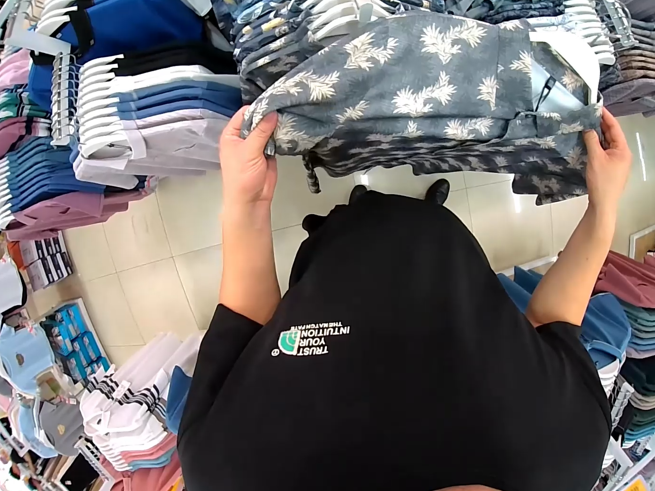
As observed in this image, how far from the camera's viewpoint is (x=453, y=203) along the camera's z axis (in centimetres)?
147.3

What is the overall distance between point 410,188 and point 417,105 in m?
1.345

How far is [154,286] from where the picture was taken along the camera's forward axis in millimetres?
1880

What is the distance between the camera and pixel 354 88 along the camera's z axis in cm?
27.8

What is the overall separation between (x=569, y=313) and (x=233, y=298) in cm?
49.6

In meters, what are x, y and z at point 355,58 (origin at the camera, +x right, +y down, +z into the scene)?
(0.027, -0.194, 0.258)

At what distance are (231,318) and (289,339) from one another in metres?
0.177

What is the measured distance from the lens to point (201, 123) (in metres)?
0.504

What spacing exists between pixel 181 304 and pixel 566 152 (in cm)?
211.5

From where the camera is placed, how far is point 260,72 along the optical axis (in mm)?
456

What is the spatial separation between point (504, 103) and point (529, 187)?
1.014 feet

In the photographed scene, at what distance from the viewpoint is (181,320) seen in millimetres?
1854

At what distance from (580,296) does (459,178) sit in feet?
4.175

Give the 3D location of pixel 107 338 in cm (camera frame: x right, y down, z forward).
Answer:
(-181.2, 75.8, 179.9)

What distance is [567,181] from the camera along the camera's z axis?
14.33 inches

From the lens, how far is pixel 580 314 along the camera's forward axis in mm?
315

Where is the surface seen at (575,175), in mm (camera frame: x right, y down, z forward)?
(398, -114, 332)

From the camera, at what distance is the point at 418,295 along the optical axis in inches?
10.30
